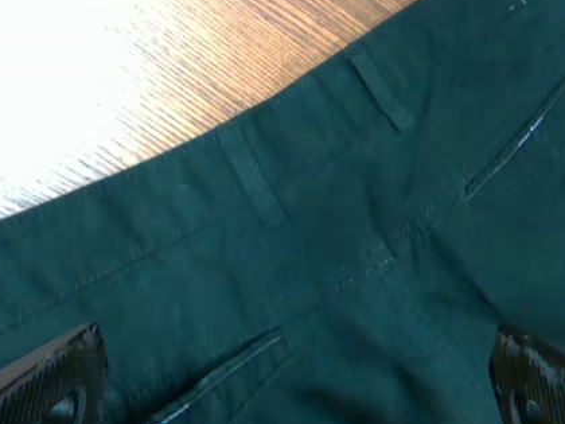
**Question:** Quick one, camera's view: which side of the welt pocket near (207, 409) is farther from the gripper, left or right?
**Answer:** Left.

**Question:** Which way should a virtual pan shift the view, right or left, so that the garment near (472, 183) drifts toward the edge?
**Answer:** Left.

